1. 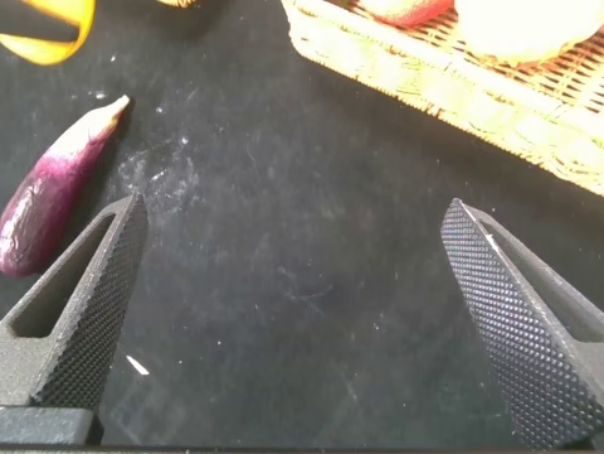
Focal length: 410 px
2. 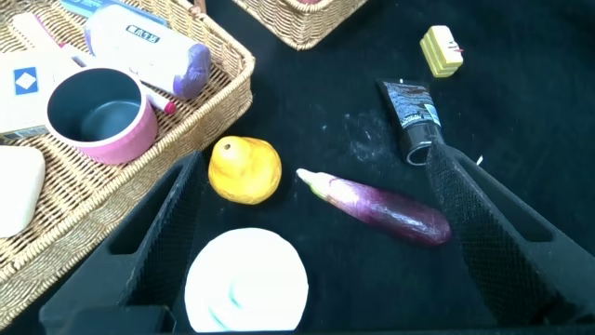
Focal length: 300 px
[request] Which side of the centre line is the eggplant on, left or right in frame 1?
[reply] Left
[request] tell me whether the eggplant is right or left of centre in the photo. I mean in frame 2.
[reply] Right
